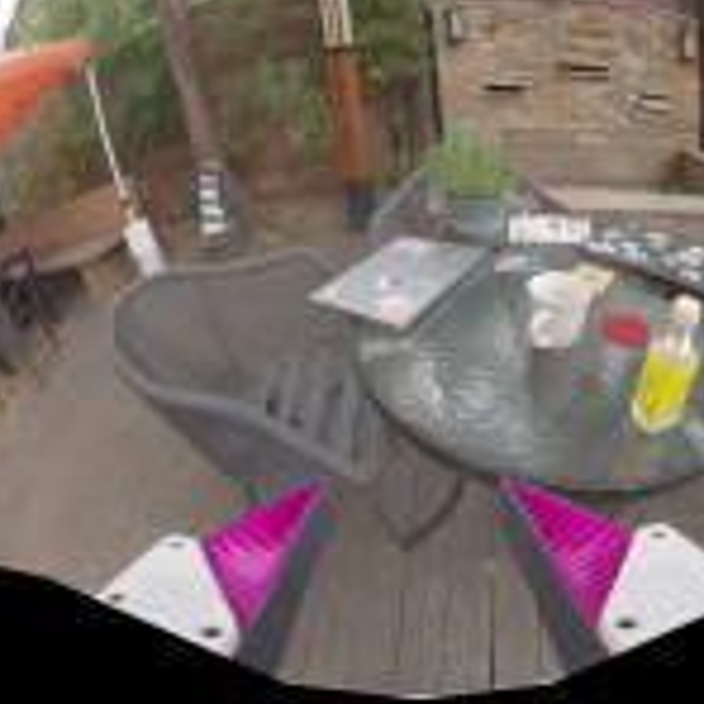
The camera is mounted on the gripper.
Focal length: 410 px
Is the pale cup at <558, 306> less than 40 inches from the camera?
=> yes
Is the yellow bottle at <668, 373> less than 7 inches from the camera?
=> no
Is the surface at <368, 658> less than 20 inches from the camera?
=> no
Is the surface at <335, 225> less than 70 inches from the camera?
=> no
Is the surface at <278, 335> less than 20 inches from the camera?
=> no
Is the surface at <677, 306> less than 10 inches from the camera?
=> no
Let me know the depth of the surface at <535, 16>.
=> roughly 93.9 inches
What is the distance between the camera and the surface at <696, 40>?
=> roughly 75.3 inches
